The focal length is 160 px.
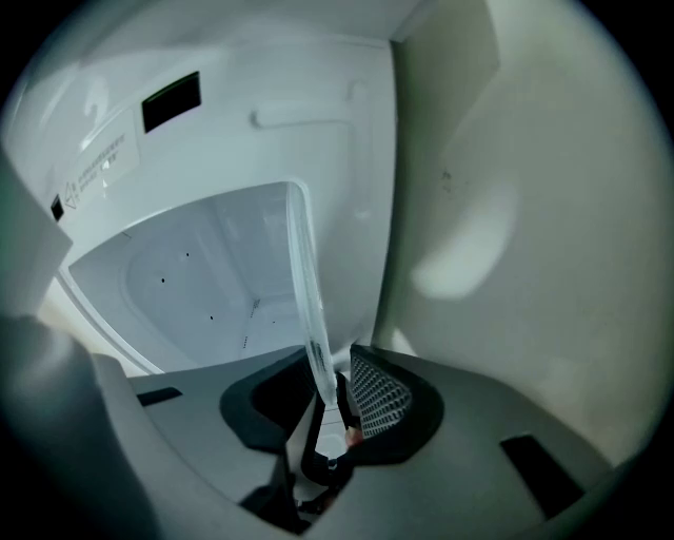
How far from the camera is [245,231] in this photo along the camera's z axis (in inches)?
11.46

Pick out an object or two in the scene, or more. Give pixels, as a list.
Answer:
- plate (303, 274)

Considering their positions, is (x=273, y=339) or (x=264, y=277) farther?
(x=264, y=277)

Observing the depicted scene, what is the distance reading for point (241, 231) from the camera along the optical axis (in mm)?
288

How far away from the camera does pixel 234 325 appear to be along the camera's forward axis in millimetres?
283

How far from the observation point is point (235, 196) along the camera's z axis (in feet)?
0.805

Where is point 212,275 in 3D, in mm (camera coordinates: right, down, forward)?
(-229, 13, 248)

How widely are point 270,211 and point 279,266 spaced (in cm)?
13.0

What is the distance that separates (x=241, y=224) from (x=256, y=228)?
0.099ft

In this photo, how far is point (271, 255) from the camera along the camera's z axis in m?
0.339

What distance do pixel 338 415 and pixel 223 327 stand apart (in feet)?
0.812

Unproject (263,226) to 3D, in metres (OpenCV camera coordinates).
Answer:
(-0.147, -0.084, 0.296)

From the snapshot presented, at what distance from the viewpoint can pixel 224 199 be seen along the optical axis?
9.52 inches

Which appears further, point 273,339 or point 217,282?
point 273,339

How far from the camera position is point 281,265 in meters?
0.360

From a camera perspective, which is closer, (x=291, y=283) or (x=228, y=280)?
(x=228, y=280)

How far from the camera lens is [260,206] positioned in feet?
0.885
